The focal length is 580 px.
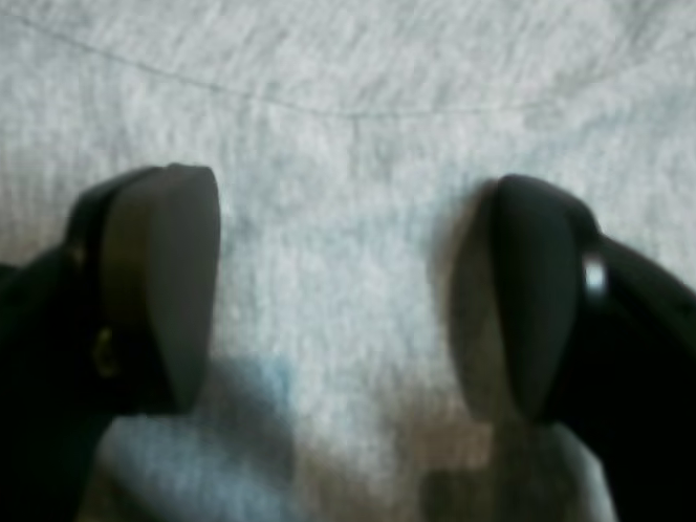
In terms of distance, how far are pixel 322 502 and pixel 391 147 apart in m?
0.079

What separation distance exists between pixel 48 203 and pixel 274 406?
0.221 ft

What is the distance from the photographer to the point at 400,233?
129 millimetres

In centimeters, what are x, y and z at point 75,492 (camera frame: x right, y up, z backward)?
(-4.1, -3.5, -8.6)

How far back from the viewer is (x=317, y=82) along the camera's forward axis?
0.132 meters

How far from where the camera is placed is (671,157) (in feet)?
0.431

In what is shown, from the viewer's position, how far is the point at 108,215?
0.270ft

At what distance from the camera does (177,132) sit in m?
0.130

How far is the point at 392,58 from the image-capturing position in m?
0.133

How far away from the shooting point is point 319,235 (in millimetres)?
128

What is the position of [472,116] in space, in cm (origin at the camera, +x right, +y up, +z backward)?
(2.8, 3.3, -13.1)

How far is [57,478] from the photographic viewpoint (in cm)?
8.1

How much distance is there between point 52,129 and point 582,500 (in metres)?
0.142

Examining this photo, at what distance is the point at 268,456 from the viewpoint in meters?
0.123

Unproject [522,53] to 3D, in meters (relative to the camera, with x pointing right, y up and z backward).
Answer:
(0.041, 0.048, -0.133)

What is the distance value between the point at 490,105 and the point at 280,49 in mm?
50

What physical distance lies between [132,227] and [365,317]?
6.1 centimetres

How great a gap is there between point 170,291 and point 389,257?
0.181 ft
